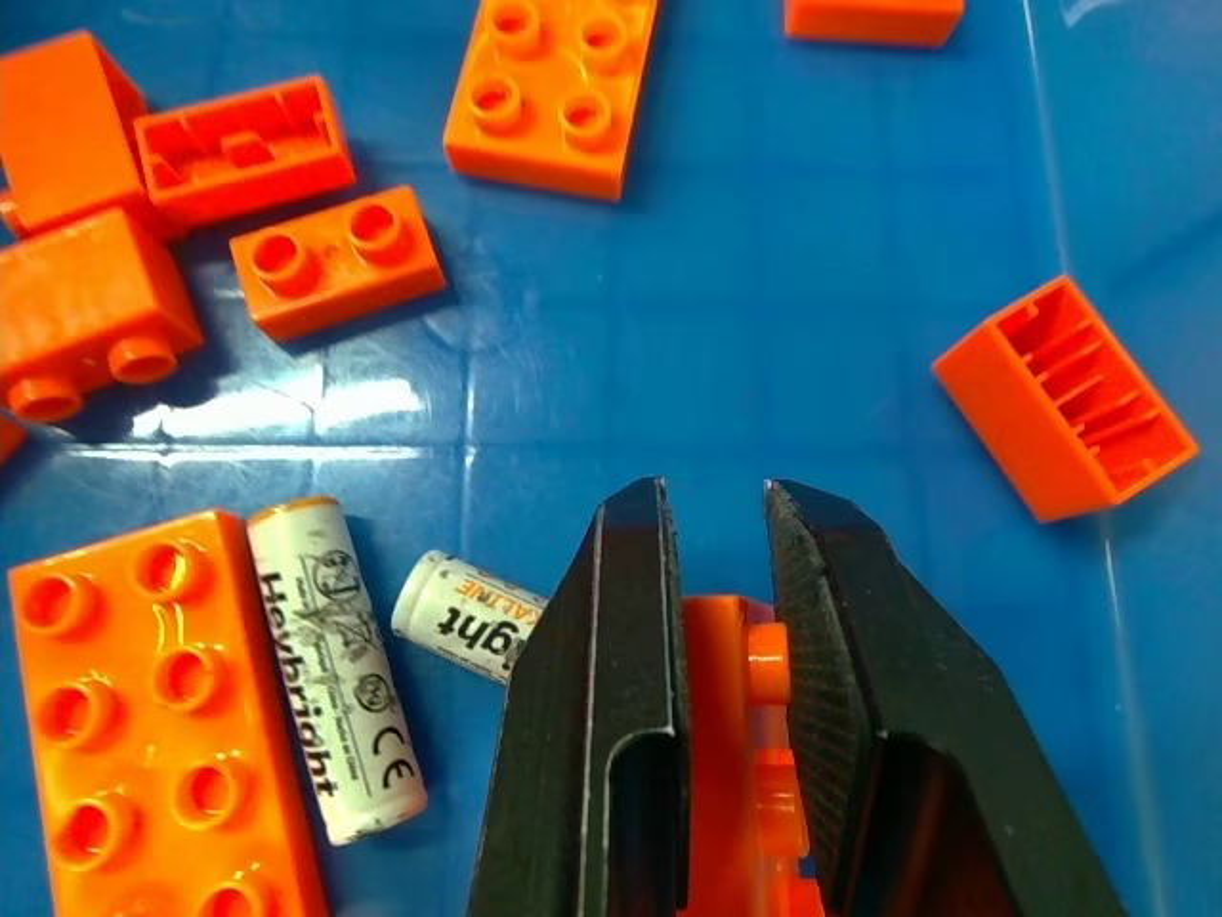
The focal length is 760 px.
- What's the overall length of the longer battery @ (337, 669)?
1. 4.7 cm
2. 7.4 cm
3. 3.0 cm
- 1
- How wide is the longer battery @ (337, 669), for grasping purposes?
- 1.4 cm.
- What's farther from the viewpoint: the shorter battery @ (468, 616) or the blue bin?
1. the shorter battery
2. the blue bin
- 2
